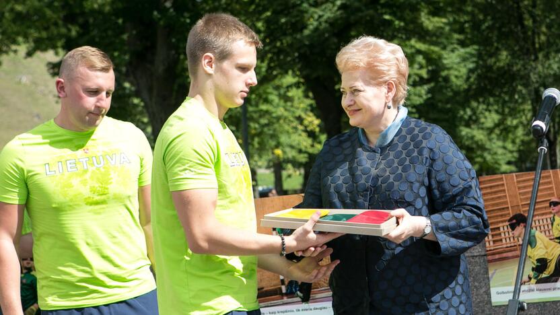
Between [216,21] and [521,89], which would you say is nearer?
[216,21]

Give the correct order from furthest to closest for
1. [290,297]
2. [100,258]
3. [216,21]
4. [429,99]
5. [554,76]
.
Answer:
[429,99], [554,76], [290,297], [100,258], [216,21]

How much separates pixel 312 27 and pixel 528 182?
12.4 meters

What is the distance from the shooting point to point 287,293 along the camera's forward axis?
5.25 metres

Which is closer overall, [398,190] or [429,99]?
[398,190]

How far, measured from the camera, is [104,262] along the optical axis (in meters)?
3.33

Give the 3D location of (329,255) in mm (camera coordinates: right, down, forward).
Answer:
(213, 422, 2746)

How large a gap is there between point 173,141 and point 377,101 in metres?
0.90

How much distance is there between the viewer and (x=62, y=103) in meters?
3.46

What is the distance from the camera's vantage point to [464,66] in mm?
24172

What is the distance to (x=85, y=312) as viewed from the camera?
10.7 feet

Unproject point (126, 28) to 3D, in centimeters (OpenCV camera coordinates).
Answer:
(-471, -396, 1959)

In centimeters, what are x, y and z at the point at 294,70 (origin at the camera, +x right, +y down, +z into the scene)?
(41, -246, 1798)

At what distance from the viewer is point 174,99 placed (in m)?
19.3

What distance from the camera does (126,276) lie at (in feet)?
11.1

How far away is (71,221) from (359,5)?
14.1 meters

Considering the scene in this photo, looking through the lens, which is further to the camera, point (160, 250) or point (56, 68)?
point (56, 68)

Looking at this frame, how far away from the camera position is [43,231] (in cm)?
332

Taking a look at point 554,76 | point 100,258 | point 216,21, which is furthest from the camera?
point 554,76

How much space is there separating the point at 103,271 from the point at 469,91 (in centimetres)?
2064

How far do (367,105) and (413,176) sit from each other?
36cm

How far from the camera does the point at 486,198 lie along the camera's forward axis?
208 inches

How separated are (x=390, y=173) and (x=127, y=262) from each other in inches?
60.8
